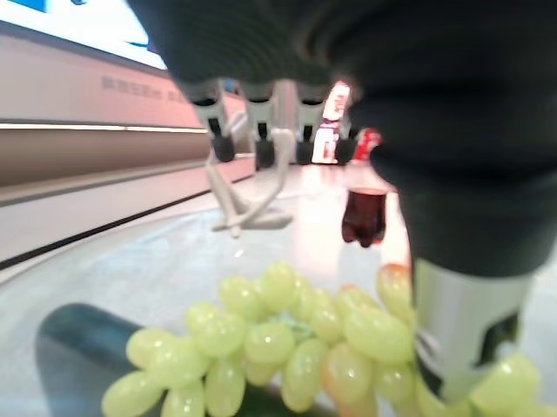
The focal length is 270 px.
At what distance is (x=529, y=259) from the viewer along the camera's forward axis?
1.92 inches

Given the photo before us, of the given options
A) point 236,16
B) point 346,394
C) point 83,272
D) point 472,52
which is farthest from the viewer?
point 83,272

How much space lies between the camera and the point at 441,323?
63 mm

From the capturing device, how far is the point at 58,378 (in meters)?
0.160

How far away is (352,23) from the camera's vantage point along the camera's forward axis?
4.8 centimetres

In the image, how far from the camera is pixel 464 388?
7.1cm

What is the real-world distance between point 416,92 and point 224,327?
138 millimetres

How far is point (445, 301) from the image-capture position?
0.060 m

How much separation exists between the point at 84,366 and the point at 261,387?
0.113 meters

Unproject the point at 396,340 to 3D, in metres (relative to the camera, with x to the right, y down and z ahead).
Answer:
(0.051, 0.053, 0.123)

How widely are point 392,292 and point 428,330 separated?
2.99 inches

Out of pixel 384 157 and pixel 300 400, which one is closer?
pixel 384 157

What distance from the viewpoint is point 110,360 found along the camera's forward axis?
172mm

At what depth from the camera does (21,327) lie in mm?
198

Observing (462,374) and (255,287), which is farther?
(255,287)

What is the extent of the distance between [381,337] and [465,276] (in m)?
0.081

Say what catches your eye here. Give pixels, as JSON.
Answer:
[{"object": "grapes", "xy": [287, 340]}]

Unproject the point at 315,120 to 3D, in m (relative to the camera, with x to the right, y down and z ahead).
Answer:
(0.017, -0.057, 0.150)
